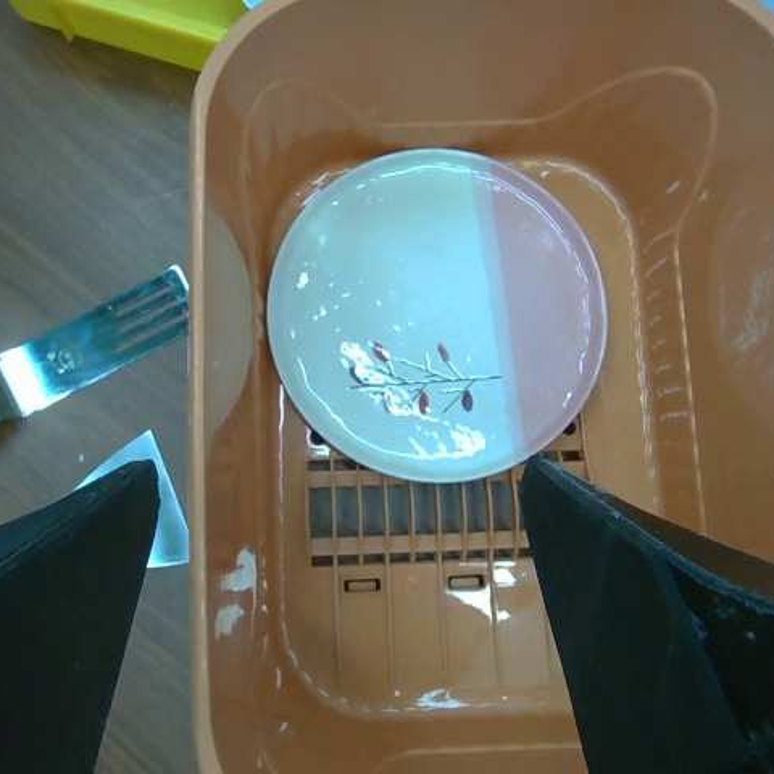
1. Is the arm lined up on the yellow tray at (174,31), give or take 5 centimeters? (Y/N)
N
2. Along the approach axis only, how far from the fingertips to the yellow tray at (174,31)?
34.4 centimeters
